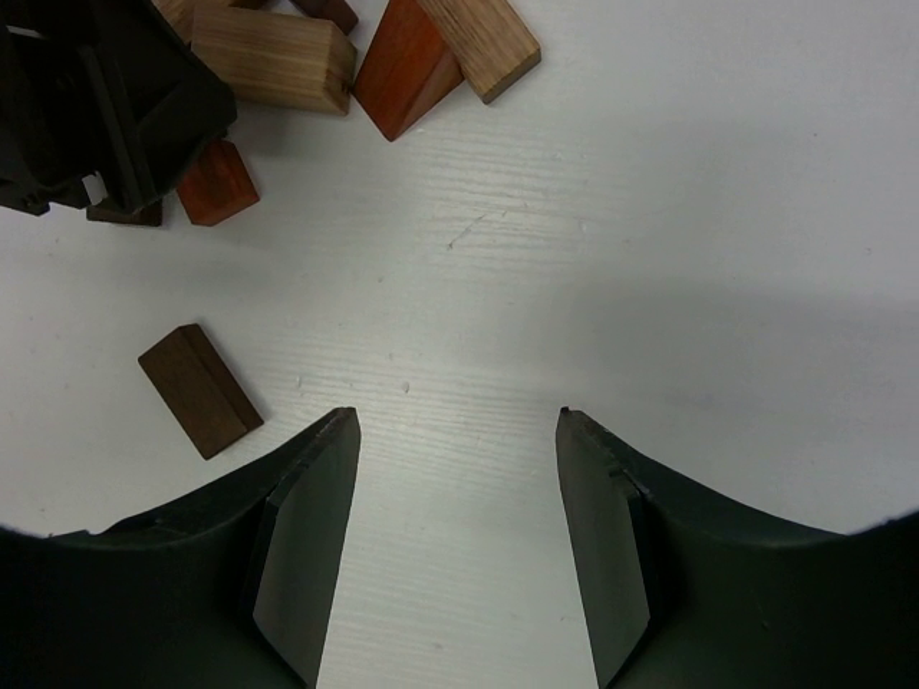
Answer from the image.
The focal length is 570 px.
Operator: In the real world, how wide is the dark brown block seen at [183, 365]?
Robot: 3.3 cm.
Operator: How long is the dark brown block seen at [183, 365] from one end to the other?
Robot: 5.8 cm.
